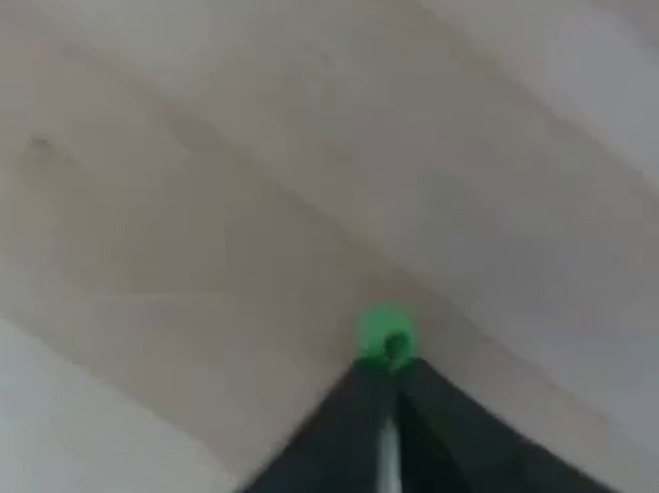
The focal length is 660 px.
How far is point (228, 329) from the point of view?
0.108 m

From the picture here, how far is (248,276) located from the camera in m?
0.105

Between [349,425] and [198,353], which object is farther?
[198,353]

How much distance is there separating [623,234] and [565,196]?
0.034 feet

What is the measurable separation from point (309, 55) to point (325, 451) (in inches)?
2.16

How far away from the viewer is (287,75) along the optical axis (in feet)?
0.309

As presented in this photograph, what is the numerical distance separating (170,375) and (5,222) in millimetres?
37

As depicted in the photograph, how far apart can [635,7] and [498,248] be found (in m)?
0.036

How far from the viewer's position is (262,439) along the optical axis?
4.49 inches

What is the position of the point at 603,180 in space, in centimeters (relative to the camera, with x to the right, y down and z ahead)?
(3.9, -0.9, 9.3)

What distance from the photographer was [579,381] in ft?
0.337

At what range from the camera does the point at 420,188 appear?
0.317ft

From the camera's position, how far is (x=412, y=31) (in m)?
0.090

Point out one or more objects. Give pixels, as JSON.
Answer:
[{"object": "green rubber band", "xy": [383, 335]}]

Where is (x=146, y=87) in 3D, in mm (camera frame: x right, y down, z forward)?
(-27, -23, 97)

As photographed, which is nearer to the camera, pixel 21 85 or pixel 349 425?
pixel 349 425

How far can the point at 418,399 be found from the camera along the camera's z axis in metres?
0.082

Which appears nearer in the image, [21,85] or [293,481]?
[293,481]
